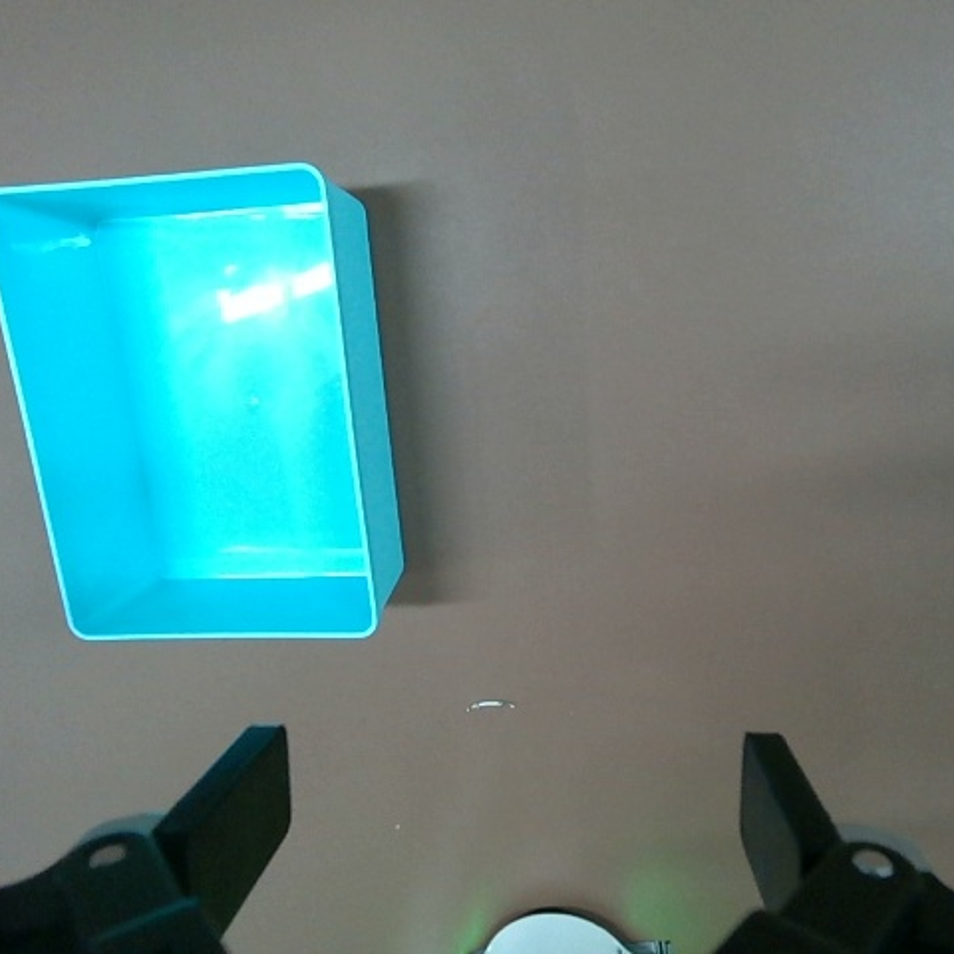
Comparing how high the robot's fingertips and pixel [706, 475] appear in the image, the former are lower.
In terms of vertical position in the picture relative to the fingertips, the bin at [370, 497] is further up.
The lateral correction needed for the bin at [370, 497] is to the left.
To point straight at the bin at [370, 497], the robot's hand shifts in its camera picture up.
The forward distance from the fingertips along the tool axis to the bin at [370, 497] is 40 cm.
